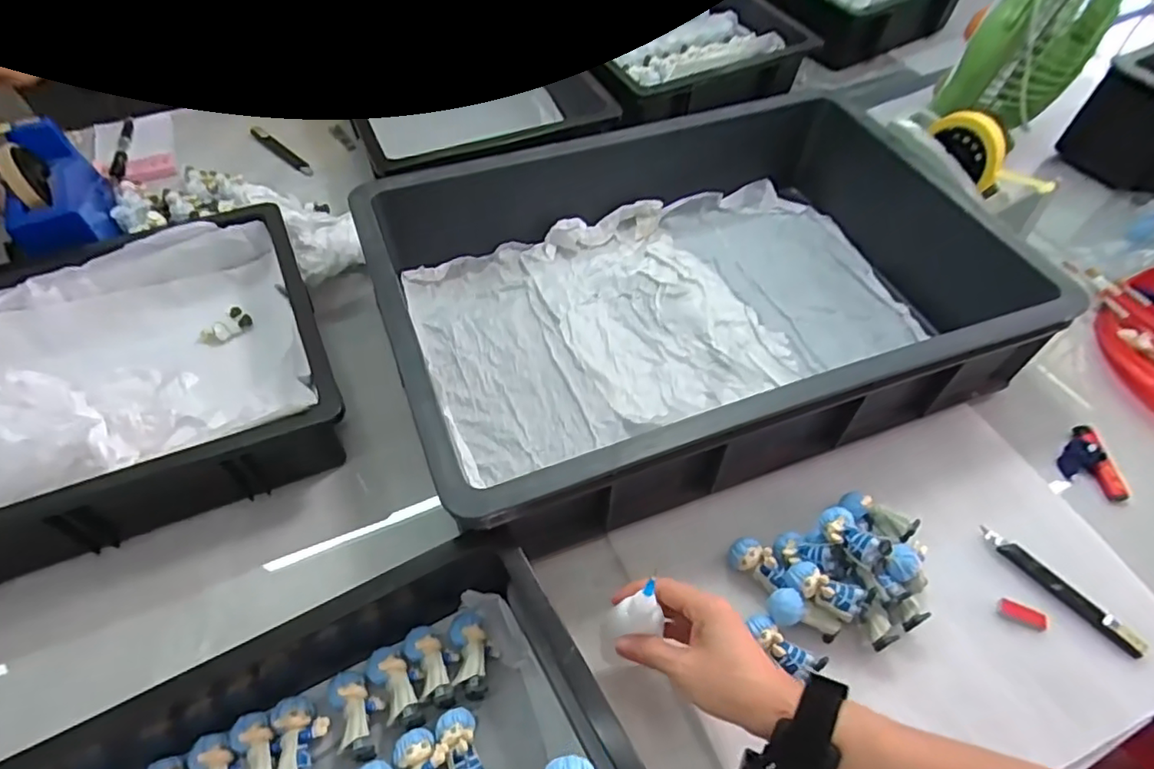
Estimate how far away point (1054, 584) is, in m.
0.49
